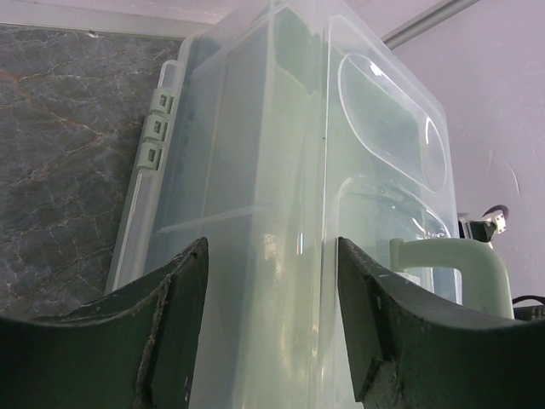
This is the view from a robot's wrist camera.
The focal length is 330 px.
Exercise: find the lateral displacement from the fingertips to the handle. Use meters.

It's 0.098 m to the right.

